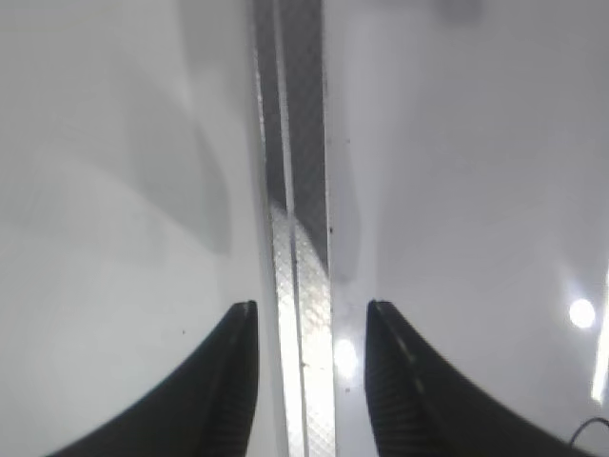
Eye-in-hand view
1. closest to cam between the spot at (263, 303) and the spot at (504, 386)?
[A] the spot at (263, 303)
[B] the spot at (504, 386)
A
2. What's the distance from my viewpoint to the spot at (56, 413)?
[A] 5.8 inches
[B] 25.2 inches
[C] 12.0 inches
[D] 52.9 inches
A
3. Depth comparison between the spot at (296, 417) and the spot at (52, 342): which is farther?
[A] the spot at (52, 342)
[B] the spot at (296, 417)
B
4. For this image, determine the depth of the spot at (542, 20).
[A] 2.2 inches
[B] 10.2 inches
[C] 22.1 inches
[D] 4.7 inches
D
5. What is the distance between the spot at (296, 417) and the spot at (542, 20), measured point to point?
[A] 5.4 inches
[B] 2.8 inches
A
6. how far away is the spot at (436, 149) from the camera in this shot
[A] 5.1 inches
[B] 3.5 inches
A
